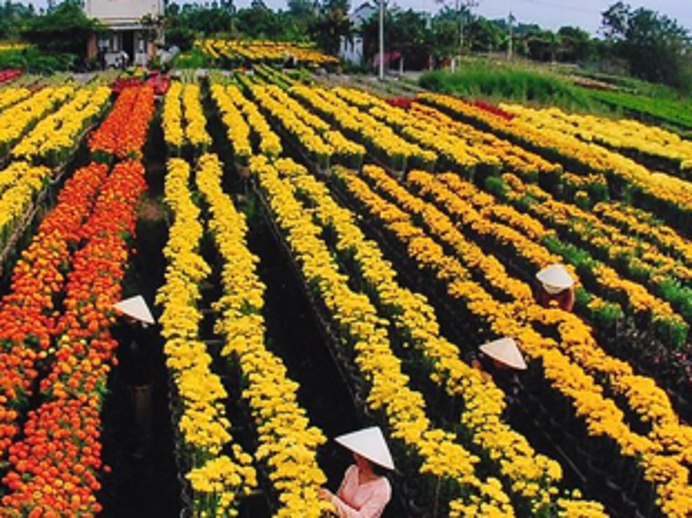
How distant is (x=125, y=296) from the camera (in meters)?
14.0

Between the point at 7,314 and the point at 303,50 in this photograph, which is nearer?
the point at 7,314

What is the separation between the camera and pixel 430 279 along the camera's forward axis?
15083 millimetres

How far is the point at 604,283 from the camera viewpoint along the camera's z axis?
1494 cm

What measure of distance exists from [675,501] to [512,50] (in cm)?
6035

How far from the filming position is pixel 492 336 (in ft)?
41.6

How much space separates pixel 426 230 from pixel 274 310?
3.64m

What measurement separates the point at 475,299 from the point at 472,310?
35cm

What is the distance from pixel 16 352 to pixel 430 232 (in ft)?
26.7

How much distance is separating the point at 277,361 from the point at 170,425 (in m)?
1.50

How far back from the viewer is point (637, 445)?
960 centimetres

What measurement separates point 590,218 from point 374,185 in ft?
13.0

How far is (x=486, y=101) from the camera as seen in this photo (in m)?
38.5

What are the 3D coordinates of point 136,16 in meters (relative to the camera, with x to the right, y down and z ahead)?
(-10.09, -11.71, 58.03)

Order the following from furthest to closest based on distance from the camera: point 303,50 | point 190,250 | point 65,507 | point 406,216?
point 303,50, point 406,216, point 190,250, point 65,507

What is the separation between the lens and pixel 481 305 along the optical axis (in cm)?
1288

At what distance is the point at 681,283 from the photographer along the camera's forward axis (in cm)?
1578

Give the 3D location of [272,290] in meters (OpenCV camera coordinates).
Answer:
(-0.96, 0.40, 15.66)

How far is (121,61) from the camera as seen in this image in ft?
179

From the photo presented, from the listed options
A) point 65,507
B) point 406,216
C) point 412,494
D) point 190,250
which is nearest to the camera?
point 65,507

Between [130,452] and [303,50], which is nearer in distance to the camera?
[130,452]

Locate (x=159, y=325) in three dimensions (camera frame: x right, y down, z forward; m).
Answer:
(-2.00, 0.71, 12.83)

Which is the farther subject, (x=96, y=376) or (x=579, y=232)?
(x=579, y=232)
